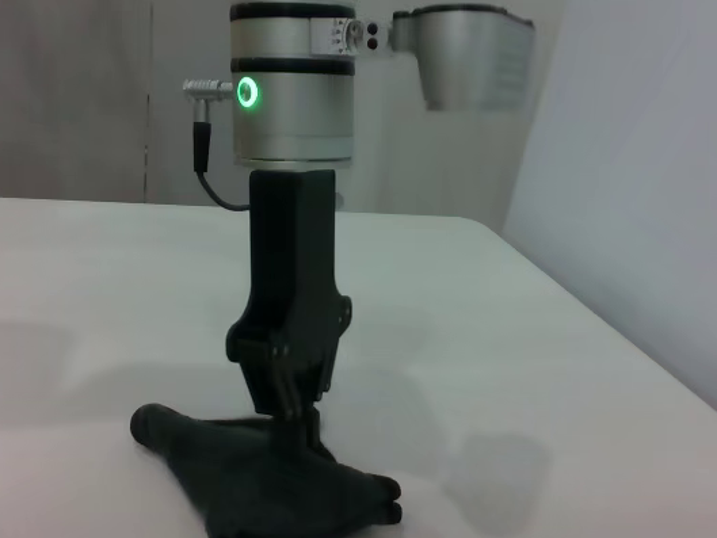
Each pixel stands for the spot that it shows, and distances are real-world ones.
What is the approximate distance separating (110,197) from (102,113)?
19.1cm

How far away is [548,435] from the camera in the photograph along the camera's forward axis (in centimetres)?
53.3

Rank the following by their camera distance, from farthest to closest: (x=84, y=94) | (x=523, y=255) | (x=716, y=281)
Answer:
(x=84, y=94) → (x=523, y=255) → (x=716, y=281)

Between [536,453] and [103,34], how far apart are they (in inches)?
56.65

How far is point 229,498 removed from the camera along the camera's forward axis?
400 mm

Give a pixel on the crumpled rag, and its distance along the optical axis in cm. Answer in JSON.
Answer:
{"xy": [275, 484], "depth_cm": 40.9}

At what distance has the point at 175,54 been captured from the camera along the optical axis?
5.684 ft

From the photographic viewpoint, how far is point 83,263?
0.649 m

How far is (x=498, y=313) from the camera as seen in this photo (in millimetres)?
693

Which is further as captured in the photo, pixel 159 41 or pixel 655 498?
pixel 159 41

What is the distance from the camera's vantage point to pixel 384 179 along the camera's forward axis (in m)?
1.446

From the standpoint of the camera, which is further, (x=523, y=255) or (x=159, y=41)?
(x=159, y=41)

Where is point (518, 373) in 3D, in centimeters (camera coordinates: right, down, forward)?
(11.8, 7.7, 60.4)

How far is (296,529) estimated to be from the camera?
39.9cm

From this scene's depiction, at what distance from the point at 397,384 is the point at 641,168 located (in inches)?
12.54

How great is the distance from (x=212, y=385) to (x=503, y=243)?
42.2cm

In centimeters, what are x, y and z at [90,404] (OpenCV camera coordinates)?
(-15.6, 7.9, 48.1)

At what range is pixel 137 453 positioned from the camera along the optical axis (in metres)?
0.447
